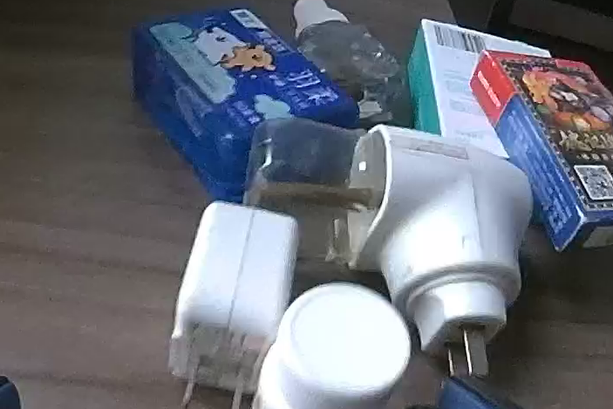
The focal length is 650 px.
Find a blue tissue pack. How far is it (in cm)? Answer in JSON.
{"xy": [235, 84], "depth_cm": 24.4}
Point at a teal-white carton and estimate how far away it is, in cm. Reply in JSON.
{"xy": [453, 79], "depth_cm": 26.8}
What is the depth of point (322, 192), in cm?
19.8
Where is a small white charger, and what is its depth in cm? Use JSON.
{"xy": [235, 289], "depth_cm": 17.0}
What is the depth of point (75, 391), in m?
0.190
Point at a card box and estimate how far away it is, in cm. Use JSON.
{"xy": [580, 149], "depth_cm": 21.5}
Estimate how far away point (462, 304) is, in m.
0.183
